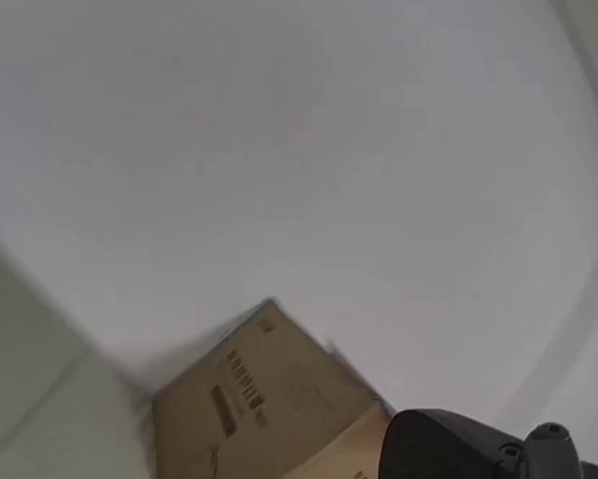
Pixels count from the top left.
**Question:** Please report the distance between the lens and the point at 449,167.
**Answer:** The distance between the lens and the point at 449,167 is 145.0 cm.

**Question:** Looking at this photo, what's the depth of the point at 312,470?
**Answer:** The range from the camera to the point at 312,470 is 70.9 cm.

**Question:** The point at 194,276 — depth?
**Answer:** The depth of the point at 194,276 is 115.2 cm.

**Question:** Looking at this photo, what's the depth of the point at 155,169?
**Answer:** The scene depth at the point at 155,169 is 105.0 cm.

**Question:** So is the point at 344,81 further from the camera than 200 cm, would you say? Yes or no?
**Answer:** no

